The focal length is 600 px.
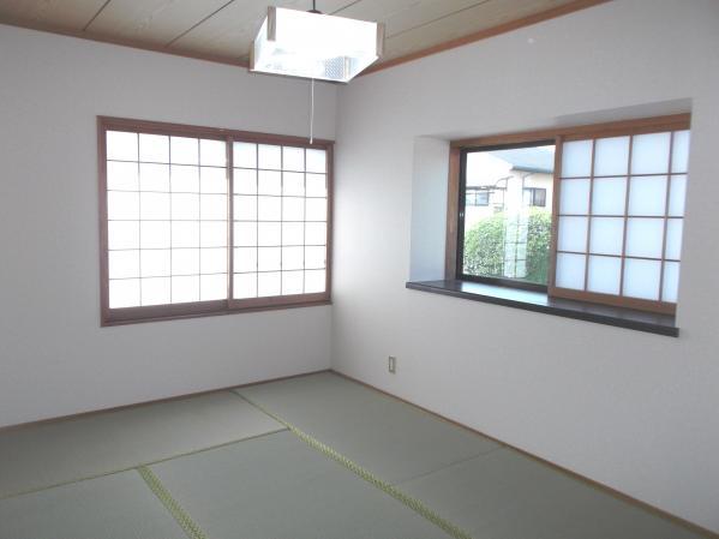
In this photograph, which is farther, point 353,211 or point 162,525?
point 353,211

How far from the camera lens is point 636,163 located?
3.36 m

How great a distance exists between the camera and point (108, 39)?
13.2 feet

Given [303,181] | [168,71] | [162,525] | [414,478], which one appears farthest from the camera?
[303,181]

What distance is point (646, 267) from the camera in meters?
3.35

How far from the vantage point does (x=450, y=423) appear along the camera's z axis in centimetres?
412

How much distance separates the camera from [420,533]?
2721 mm

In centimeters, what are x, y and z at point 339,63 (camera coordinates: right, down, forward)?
(-9, -87, 251)

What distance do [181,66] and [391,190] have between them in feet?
5.89

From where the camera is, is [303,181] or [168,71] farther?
[303,181]

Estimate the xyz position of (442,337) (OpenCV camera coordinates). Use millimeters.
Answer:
(582, 481, 4188)

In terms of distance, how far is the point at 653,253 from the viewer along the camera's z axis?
3304 mm

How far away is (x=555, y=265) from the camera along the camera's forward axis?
382cm

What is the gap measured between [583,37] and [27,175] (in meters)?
3.45

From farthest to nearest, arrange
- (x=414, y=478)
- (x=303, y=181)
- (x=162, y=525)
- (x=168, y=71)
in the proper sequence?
(x=303, y=181) > (x=168, y=71) > (x=414, y=478) > (x=162, y=525)

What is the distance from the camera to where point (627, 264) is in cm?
344

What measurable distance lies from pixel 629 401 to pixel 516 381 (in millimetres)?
730

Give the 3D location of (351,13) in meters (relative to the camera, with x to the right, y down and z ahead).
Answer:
(-0.05, -1.48, 3.45)

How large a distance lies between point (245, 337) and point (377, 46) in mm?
3044

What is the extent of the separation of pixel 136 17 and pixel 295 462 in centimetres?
282

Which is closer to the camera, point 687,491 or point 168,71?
point 687,491

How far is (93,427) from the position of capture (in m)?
3.93

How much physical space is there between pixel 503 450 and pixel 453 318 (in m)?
0.92
